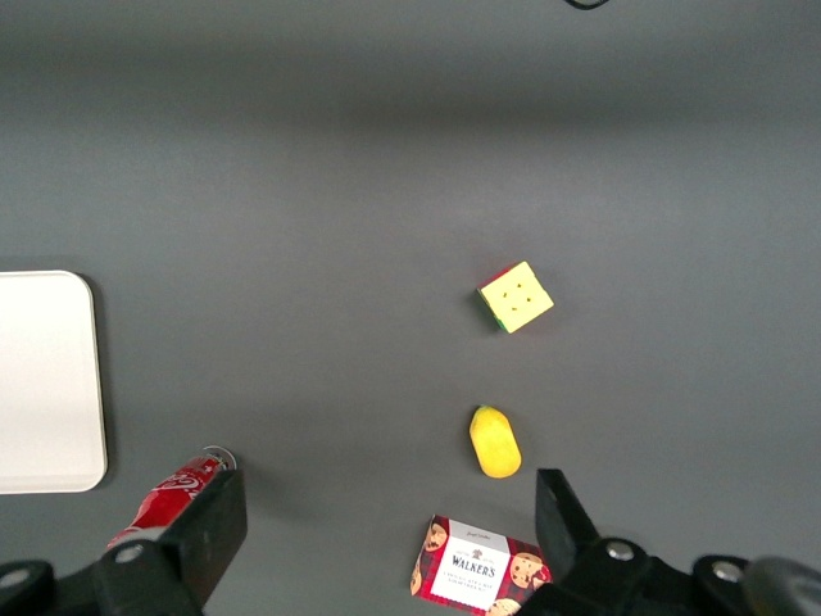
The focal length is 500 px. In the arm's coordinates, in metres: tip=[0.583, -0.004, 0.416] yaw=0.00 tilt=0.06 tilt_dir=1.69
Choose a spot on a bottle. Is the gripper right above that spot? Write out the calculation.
Bottle: pixel (168, 498)
Going straight down, the gripper lands at: (412, 328)
Offset right in the picture ≈ -0.239 m
Offset up in the picture ≈ -0.150 m
Picture right, in the arm's axes = (cos(yaw), sin(yaw)) = (cos(0.00), sin(0.00)) = (1.000, 0.000)
Picture up, in the arm's axes = (-sin(yaw), cos(yaw)) = (0.000, 1.000)
Move = offset right × picture right + offset up × picture up = -0.239 × (1.000, 0.000) + (-0.150) × (0.000, 1.000) = (-0.239, -0.150) m
Target = tip + move = (0.583, -0.004) + (-0.239, -0.150) = (0.344, -0.154) m
Length of the move = √((-0.239)² + (-0.150)²) = 0.282 m
Lined up (within 0.02 m)? 0.282 ≥ 0.02, so no
